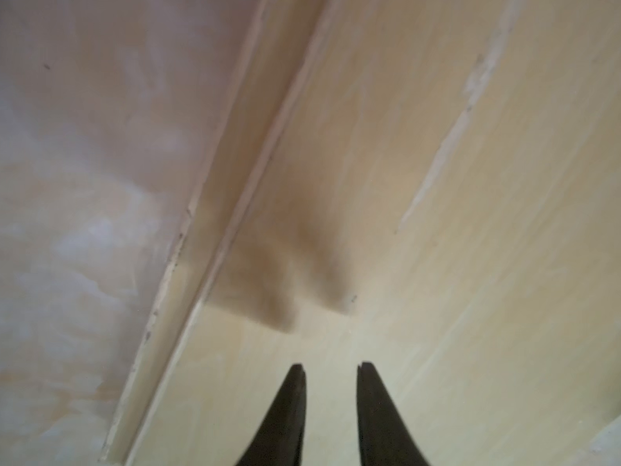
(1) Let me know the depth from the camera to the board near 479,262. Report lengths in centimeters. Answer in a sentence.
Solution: Along the camera's viewing axis, the board near 479,262 is 10.4 cm out.
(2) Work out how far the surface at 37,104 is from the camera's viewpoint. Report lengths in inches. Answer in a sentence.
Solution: Along the camera's viewing axis, the surface at 37,104 is 3.5 in out.
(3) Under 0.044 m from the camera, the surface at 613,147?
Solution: No
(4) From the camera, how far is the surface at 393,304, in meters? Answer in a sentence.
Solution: The surface at 393,304 has a depth from the camera of 0.110 m.
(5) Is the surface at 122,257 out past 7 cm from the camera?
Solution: Yes
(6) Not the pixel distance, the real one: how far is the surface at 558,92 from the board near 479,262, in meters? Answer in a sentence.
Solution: The segment joining the surface at 558,92 and the board near 479,262 has a length of 0.060 m.
